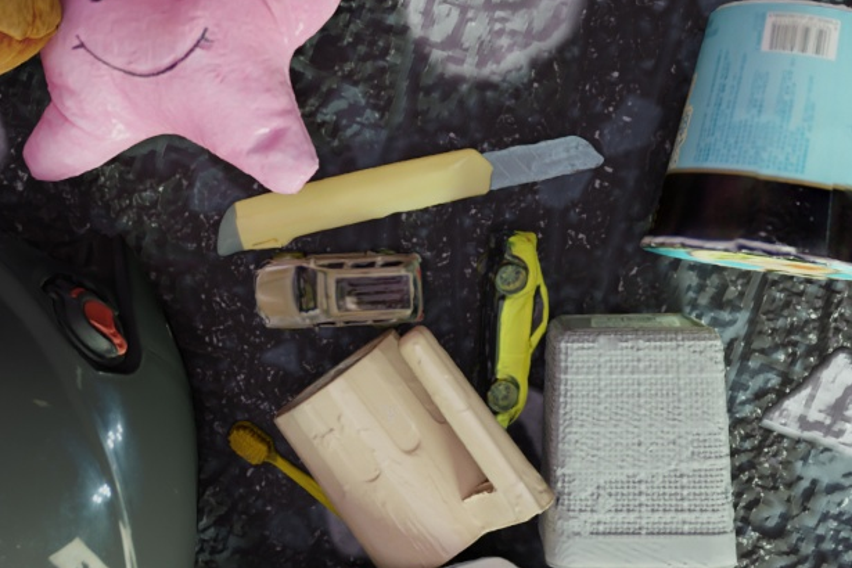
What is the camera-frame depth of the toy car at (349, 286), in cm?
66.5
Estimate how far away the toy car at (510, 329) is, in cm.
65.2
